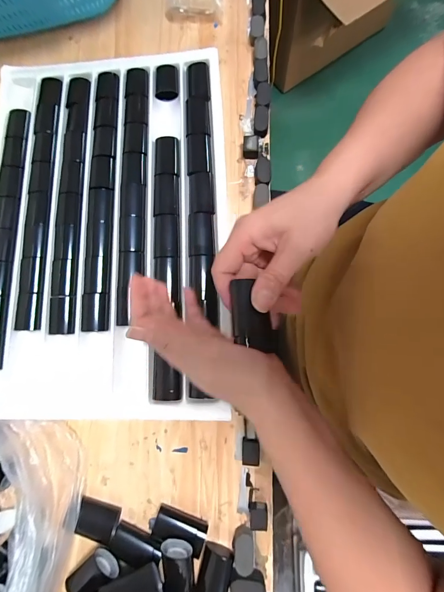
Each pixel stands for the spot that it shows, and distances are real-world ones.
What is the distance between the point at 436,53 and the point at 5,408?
1.931ft

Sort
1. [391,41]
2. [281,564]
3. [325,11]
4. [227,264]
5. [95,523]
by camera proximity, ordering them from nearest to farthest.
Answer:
1. [227,264]
2. [95,523]
3. [281,564]
4. [325,11]
5. [391,41]

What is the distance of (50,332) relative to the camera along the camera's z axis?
379 millimetres

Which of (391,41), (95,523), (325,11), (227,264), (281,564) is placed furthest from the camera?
(391,41)

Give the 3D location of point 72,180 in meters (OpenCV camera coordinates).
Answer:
(-0.208, -0.162, 0.403)

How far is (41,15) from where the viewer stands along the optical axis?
1.408 feet

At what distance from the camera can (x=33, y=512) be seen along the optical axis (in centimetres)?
34.2

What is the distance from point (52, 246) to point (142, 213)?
5.01 inches

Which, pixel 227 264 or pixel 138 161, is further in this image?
pixel 138 161

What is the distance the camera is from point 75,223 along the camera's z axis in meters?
0.39

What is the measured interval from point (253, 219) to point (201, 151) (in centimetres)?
22.2

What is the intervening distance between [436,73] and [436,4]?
4.831 feet

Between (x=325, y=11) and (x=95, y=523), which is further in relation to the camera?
(x=325, y=11)

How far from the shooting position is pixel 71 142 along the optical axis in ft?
1.35

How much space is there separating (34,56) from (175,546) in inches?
28.54

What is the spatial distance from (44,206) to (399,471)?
46.4cm

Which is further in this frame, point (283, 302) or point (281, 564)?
point (281, 564)

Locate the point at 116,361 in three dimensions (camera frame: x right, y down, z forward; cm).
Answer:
(-13.0, 7.8, 37.7)

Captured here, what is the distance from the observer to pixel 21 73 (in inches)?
17.12

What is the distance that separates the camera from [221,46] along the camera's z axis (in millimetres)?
436

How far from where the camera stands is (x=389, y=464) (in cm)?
19.6

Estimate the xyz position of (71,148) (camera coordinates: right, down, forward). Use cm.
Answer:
(-21.6, -21.1, 41.0)

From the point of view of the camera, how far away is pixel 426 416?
180 mm
